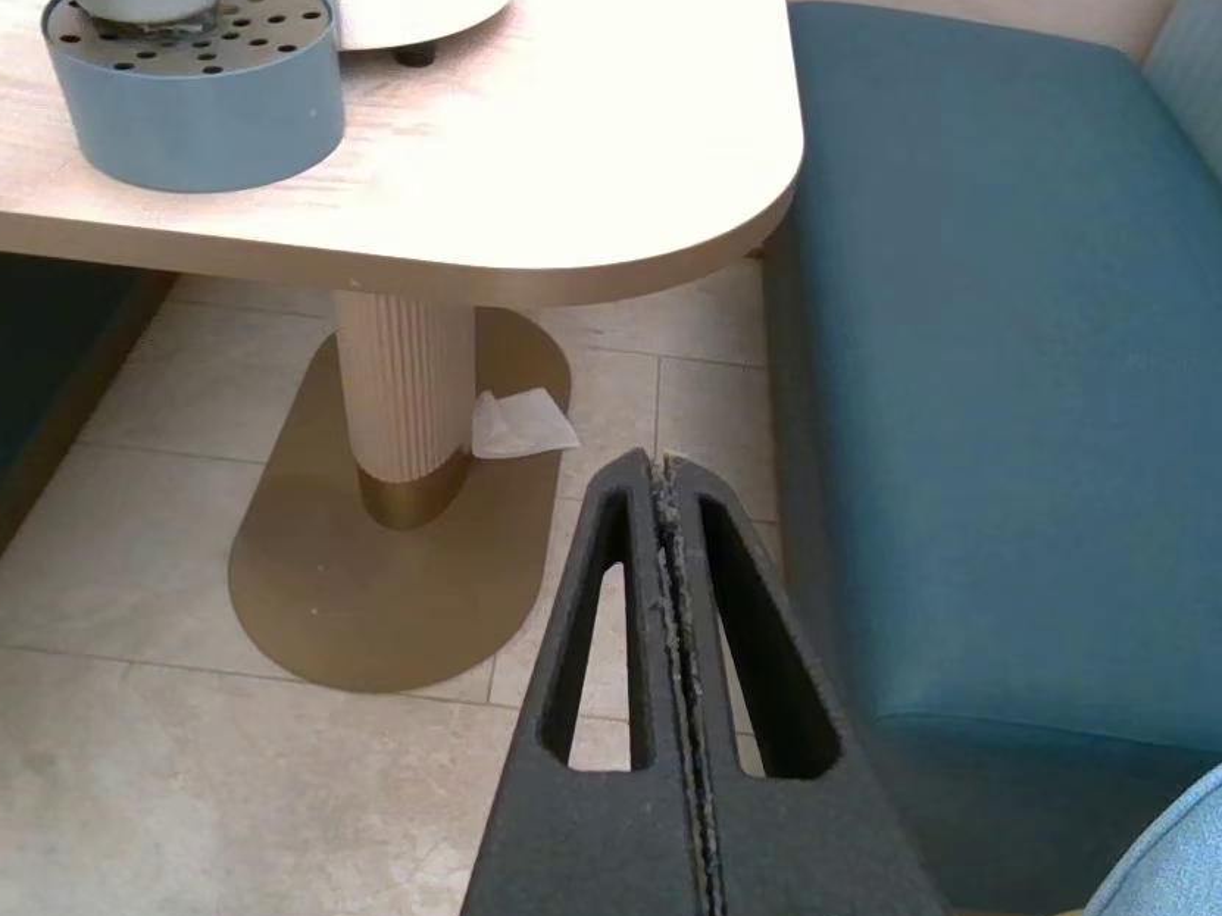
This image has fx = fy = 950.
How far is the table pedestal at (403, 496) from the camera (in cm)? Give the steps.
Real size: about 38.2 cm
Opposite edges: (263, 473), (550, 520)
Apparent size = sqrt((550 - 263)^2 + (520 - 473)^2) = 291 px
Depth = focal length * real size / apparent size = 950 * 38.2 / 291 = 124.7 cm
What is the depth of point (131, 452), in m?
1.229
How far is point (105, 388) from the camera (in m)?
1.263
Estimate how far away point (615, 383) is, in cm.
139.0
